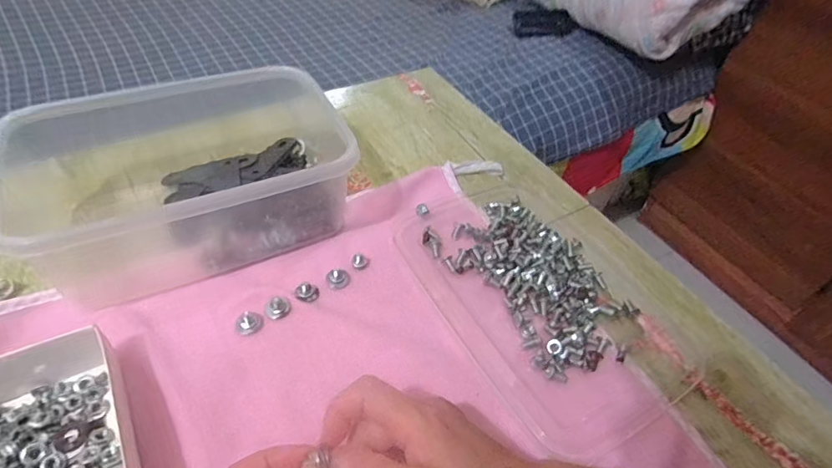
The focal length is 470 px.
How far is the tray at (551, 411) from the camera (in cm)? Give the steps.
Endpoints: (429, 205), (692, 467)
Real size ≈ 30.2 cm
Apparent size = √((692 - 429)² + (467 - 205)²) = 371 px
Depth = focal length × real size / apparent size = 470 × 30.2 / 371 = 38.3 cm
